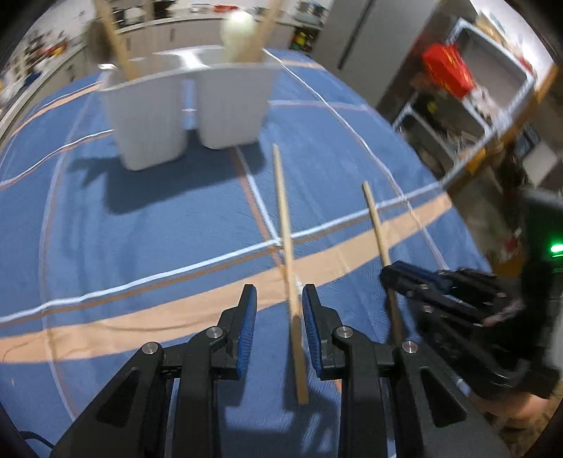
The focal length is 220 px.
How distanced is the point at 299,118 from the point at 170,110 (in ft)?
0.618

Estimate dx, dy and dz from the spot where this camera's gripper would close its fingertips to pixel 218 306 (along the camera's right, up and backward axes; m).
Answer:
(-0.042, -0.015, -0.010)

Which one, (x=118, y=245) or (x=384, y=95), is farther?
(x=384, y=95)

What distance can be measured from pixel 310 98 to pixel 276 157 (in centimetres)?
18.7

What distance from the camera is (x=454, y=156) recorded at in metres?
1.039

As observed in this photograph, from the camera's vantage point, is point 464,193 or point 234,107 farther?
point 464,193

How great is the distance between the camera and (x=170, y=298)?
13.3cm

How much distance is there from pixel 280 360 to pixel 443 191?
36.4cm

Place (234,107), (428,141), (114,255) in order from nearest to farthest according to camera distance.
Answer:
(114,255) < (234,107) < (428,141)

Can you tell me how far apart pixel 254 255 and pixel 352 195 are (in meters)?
0.126

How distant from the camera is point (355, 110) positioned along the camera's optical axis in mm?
334

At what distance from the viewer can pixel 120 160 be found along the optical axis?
0.171 m

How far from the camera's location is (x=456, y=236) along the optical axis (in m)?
0.245

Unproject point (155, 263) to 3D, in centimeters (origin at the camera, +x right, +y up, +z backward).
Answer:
(-9.3, -2.1, -14.1)

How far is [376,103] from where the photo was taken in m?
1.154

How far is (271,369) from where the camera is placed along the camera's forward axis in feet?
0.419

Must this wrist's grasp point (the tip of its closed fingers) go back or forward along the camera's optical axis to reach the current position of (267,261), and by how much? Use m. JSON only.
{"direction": "forward", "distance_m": 0.034}

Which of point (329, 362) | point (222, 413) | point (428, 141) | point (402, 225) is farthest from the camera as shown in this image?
point (428, 141)

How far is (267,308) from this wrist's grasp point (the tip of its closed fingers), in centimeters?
2.6

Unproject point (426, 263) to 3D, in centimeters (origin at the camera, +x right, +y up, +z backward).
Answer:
(16.7, -3.3, -20.6)

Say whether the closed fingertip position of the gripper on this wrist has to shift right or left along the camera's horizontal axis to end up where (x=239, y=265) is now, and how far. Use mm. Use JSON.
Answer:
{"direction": "left", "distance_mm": 30}

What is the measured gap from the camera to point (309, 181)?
213mm

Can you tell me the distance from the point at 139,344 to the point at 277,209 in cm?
15.6

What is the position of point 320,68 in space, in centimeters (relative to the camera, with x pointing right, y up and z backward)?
(10.2, 42.1, -42.5)

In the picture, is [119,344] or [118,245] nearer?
[119,344]

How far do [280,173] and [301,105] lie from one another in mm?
167

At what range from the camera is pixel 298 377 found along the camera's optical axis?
0.413 ft
